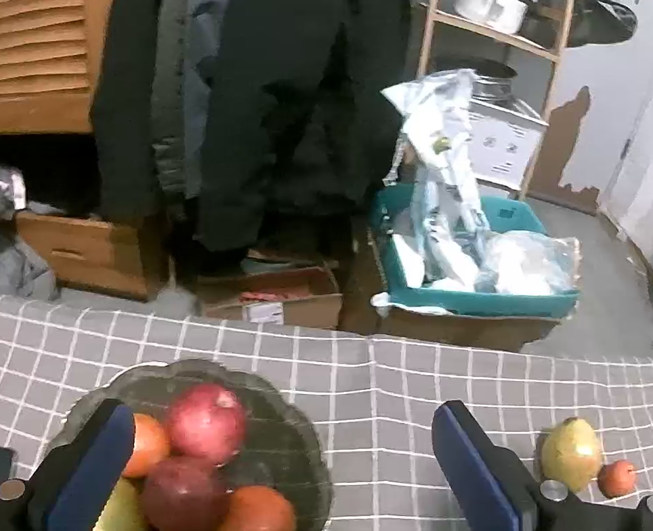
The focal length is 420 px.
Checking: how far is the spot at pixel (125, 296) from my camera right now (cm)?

Approximately 89.9 cm.

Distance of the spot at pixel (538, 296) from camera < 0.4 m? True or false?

False.

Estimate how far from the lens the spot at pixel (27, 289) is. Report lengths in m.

Approximately 0.737 m.

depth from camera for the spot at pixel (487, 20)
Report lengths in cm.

Approximately 68.3 cm.

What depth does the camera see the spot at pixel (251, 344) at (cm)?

Approximately 42.5 cm.

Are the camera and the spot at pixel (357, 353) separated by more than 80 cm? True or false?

False.

